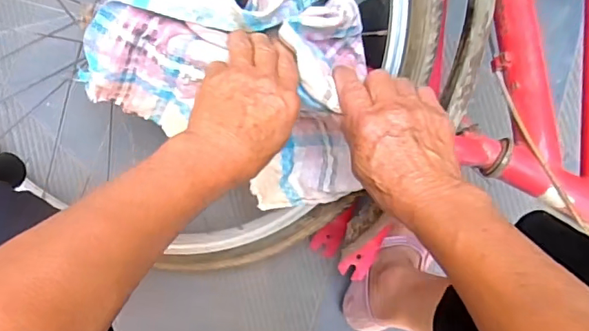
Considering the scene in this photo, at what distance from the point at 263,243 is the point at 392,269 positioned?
0.515 feet

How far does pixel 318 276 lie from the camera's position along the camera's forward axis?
69.2cm

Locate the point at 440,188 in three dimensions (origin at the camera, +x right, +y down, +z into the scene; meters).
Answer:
(0.102, 0.016, 0.369)

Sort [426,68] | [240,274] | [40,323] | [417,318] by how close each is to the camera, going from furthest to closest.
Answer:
[240,274], [417,318], [426,68], [40,323]

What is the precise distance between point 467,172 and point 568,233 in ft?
0.422

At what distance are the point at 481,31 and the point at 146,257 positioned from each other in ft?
1.042

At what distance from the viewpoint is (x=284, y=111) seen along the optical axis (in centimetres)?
37.1

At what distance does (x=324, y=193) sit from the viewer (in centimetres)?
51.3

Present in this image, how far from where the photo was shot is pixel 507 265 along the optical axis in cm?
31.7

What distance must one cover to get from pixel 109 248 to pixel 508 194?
0.412 metres

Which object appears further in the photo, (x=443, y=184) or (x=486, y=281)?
(x=443, y=184)

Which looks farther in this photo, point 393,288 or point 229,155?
point 393,288

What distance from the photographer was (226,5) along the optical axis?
0.441 meters

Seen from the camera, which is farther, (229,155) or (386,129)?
(386,129)

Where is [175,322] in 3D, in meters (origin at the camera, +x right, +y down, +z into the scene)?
(-0.158, 0.208, 0.648)

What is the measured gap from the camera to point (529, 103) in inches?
19.42

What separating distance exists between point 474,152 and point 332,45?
0.518 ft

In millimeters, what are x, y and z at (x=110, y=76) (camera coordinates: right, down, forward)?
(-180, -87, 470)

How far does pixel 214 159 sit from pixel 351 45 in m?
0.200

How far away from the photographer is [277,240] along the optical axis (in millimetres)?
570

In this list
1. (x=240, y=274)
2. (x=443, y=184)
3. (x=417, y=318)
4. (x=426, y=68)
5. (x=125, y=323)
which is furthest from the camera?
(x=240, y=274)

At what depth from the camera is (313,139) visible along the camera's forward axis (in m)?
0.517

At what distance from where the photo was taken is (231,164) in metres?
0.340
